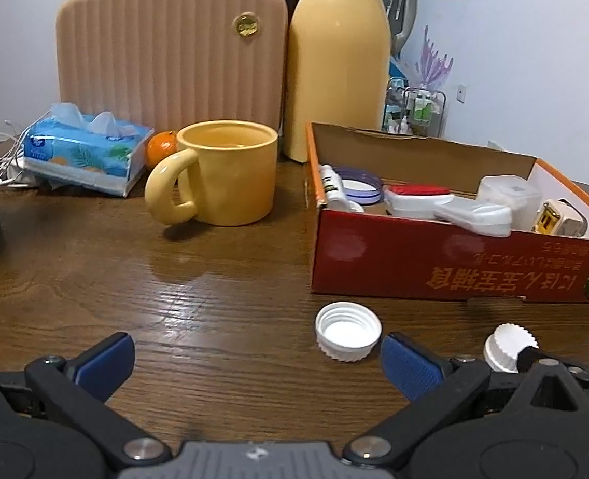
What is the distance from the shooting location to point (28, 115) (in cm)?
240.0

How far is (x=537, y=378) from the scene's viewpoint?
8.1 cm

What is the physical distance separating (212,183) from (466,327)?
24.0 centimetres

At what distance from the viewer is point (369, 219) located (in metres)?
0.25

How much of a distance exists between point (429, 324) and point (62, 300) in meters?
0.27

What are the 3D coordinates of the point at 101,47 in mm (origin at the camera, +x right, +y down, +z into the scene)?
(-237, -243, 400)

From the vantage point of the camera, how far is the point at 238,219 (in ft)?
1.16

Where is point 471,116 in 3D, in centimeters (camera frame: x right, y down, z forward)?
(85.5, -57.9, 165.2)

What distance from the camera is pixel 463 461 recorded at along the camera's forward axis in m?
0.05

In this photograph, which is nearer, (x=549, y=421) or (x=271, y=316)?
(x=549, y=421)

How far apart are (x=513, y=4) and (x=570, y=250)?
1.48 meters

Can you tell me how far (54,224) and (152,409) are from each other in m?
0.24

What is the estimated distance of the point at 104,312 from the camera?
0.24m

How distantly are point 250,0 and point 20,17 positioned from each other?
2.87 metres

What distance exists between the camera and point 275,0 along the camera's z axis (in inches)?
15.65

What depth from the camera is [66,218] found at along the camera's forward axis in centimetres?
34.3

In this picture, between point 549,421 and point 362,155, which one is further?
point 362,155

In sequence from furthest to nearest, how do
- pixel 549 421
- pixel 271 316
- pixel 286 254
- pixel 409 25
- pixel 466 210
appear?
pixel 409 25 > pixel 286 254 > pixel 271 316 > pixel 466 210 > pixel 549 421

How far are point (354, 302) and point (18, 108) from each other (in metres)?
3.21

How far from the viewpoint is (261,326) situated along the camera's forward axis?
25.1 cm

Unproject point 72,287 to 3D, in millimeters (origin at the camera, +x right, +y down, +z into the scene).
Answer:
(-168, 37, 259)

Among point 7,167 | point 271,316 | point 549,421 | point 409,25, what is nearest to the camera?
point 549,421

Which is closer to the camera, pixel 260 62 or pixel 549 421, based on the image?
pixel 549 421
